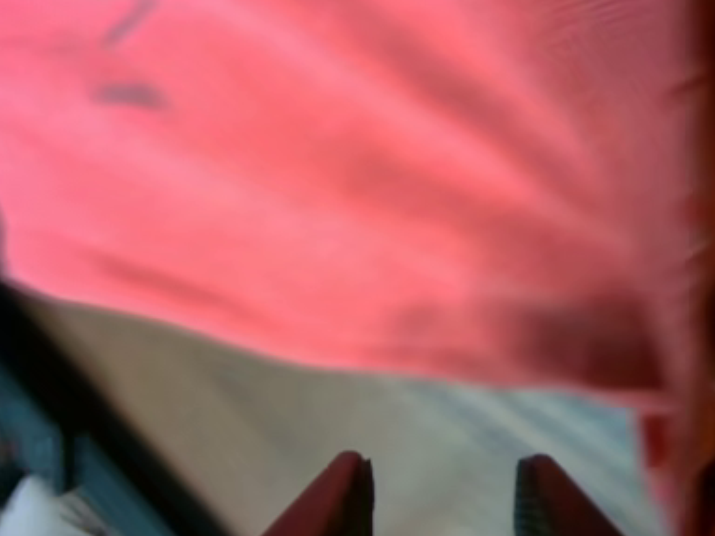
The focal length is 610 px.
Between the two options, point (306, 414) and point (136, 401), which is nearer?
point (306, 414)

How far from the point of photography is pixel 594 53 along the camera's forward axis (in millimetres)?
93

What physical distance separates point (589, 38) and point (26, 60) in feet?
0.45

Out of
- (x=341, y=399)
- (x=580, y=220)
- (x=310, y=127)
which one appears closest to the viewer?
(x=580, y=220)

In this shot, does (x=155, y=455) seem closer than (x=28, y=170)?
No

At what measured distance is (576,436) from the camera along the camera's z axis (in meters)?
0.14

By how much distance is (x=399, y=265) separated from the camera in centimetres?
13.6

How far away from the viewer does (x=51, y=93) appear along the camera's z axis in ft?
0.53

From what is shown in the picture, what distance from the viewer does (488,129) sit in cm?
11.3

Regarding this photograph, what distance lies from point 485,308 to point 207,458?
0.19 metres

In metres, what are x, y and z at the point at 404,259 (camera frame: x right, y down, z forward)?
(0.011, -0.002, 0.135)

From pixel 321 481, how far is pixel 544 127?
0.07 m

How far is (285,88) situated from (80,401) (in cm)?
25.5

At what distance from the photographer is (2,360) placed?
1.070ft

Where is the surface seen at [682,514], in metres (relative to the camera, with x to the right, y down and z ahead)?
(0.066, 0.050, 0.115)

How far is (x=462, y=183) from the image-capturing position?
0.12 m

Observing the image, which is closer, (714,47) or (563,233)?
(714,47)

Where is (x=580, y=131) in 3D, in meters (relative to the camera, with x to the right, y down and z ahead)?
(0.039, -0.024, 0.102)

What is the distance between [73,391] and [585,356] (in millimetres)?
285

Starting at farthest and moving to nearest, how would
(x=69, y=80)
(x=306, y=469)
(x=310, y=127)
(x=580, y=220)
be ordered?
(x=306, y=469), (x=69, y=80), (x=310, y=127), (x=580, y=220)

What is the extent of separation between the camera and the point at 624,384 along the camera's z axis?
11.9 centimetres

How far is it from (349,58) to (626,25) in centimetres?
5.5

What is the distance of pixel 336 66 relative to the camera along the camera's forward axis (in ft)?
0.41
